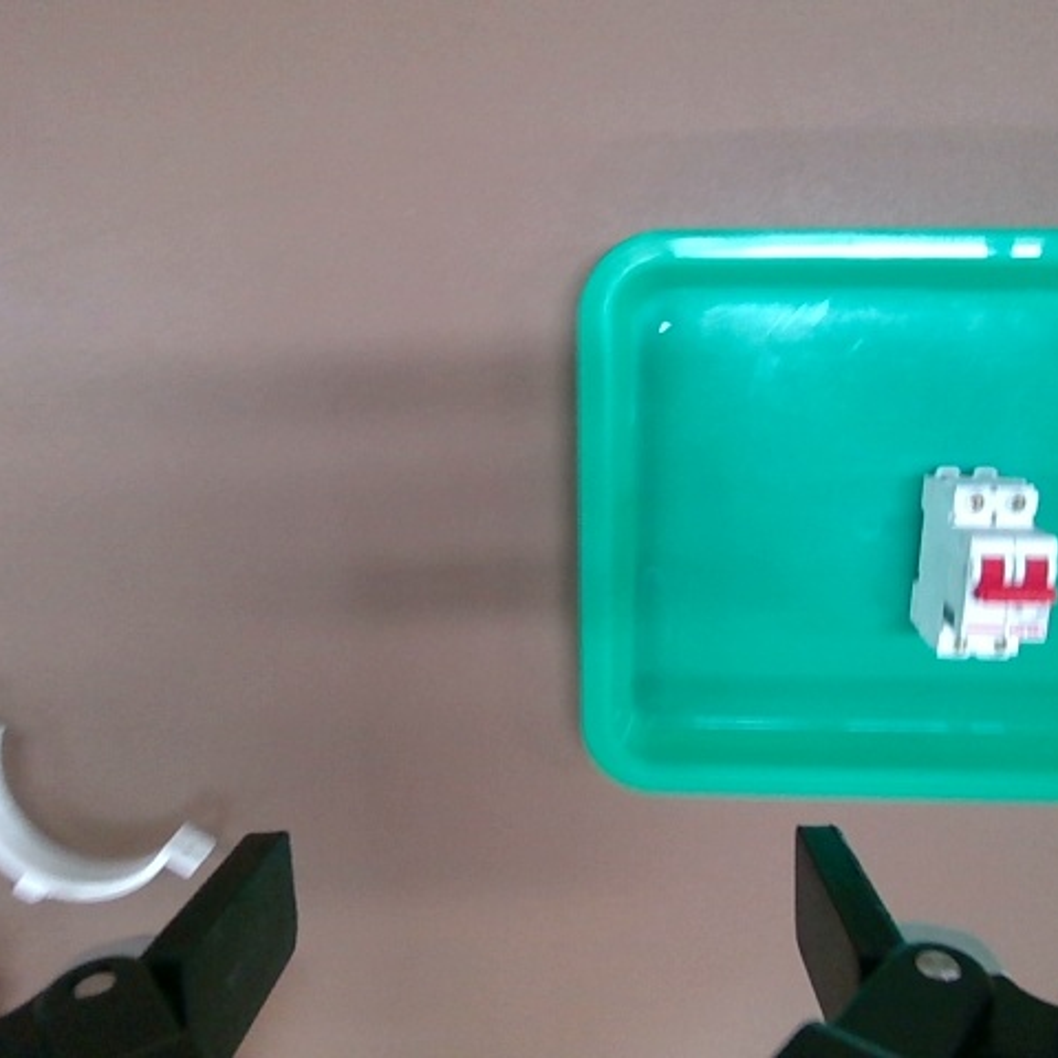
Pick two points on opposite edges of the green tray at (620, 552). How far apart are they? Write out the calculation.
Real span ~ 26.5 cm
Edges: (938, 230), (938, 799)
Span in the image = 799 - 230 = 569 px
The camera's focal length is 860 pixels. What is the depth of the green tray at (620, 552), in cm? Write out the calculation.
Depth = focal length * real span / span in the image = 860 * 26.5 / 569 = 40.1 cm
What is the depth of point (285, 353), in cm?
40.4
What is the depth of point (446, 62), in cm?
36.8
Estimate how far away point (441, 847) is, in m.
0.469
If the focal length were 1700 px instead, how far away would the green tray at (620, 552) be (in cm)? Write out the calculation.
Depth = focal length * real span / span in the image = 1700 * 26.5 / 569 = 79.2 cm
